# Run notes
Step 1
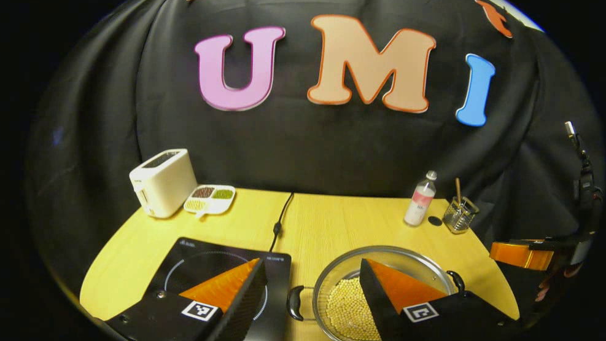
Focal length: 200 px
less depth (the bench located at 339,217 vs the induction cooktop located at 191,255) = induction cooktop
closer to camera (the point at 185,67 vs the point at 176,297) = point at 176,297
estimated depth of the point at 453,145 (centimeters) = 51.5
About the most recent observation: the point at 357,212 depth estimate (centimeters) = 57.2
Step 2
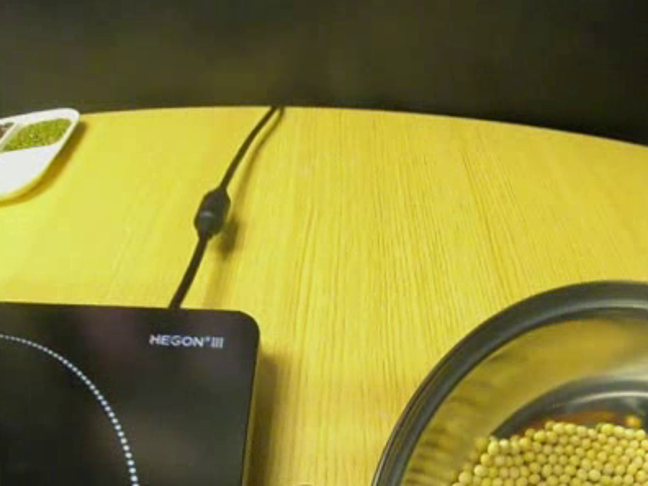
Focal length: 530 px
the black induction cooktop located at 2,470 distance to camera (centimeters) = 15.9
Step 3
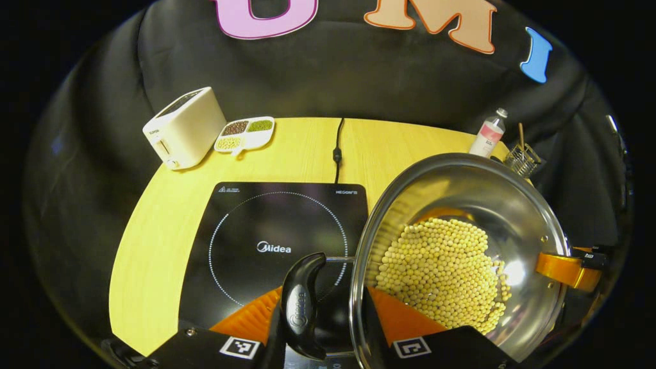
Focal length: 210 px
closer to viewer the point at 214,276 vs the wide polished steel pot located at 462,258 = wide polished steel pot located at 462,258
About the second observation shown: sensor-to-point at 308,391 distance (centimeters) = 25.0
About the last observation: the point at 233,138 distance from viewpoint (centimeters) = 48.7
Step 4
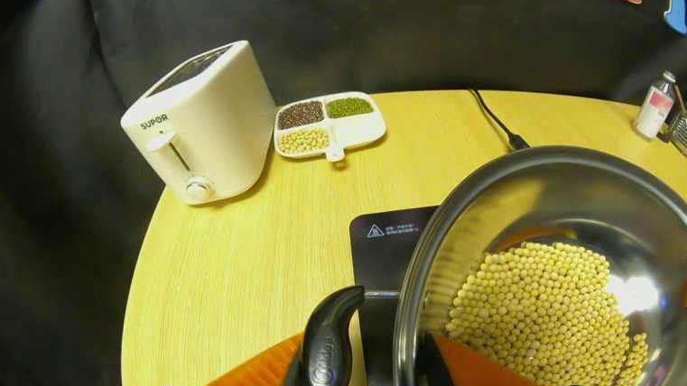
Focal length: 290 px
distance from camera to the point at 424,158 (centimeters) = 35.1
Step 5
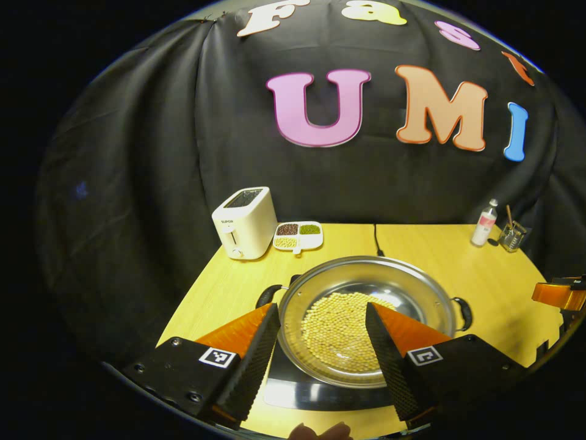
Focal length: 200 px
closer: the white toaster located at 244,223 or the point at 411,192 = white toaster located at 244,223
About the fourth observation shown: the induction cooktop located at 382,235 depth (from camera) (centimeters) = 22.3
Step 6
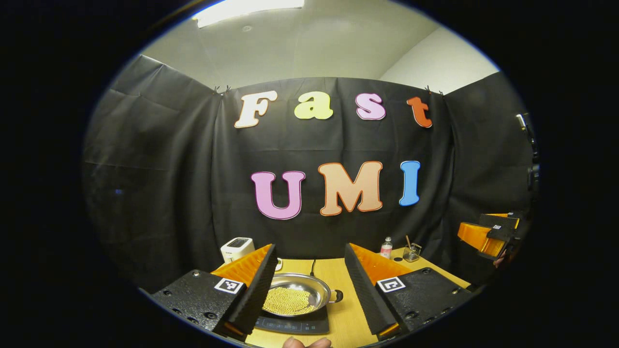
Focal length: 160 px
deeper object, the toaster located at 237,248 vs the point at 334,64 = point at 334,64
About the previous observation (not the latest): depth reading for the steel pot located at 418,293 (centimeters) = 28.9
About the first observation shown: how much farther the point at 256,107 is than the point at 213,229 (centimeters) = 7.4
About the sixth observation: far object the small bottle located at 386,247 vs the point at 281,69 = point at 281,69
